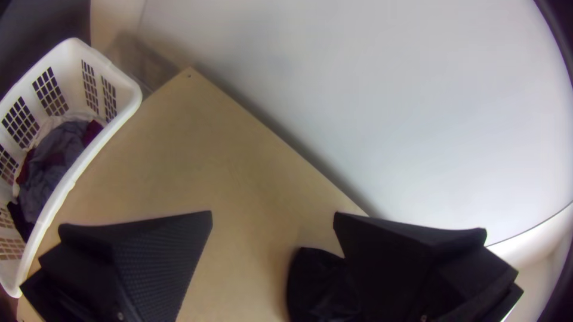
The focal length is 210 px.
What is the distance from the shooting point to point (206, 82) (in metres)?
0.460

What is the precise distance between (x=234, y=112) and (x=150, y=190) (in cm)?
26.3

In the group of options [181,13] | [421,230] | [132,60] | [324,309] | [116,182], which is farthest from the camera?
[132,60]

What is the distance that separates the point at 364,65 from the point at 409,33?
0.138m

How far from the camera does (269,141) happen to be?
49.7cm

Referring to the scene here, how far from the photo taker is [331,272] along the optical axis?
16.30 inches

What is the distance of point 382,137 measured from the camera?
1.664 feet

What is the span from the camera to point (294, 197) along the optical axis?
0.477 metres

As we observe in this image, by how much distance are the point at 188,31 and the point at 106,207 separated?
529mm

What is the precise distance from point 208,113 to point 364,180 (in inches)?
21.11

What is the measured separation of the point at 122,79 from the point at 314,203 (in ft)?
1.777

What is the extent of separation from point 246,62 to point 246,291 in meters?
0.551

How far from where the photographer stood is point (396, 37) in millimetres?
310

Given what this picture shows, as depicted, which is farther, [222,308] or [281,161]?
[281,161]

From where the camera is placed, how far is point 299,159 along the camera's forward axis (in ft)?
1.739

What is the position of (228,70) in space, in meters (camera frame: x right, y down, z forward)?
(-0.128, -0.279, 0.552)

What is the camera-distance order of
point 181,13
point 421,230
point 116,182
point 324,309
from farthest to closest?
point 181,13
point 324,309
point 116,182
point 421,230

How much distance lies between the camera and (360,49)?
36.9cm

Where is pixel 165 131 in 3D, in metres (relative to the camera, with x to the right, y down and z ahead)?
(-0.212, -0.066, 0.366)

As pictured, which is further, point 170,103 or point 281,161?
point 281,161

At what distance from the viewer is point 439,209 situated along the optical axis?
1.934 feet

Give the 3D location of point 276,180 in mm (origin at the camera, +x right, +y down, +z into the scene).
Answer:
(11, 35, 467)

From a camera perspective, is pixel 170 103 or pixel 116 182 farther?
pixel 170 103
